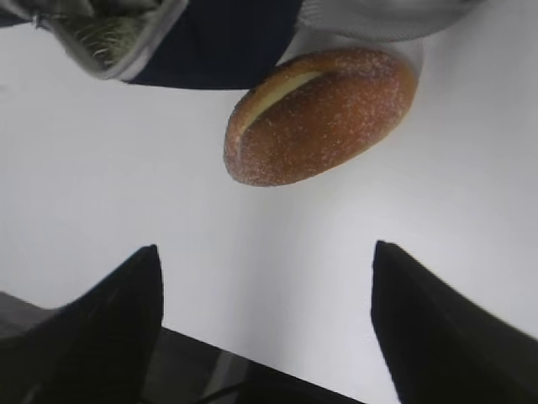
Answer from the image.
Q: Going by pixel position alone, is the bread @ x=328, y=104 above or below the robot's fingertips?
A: The bread @ x=328, y=104 appears above the robot's fingertips in the photo.
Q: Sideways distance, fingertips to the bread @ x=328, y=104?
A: Best guess: 32 mm to the right.
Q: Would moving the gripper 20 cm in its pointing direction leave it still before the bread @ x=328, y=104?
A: no
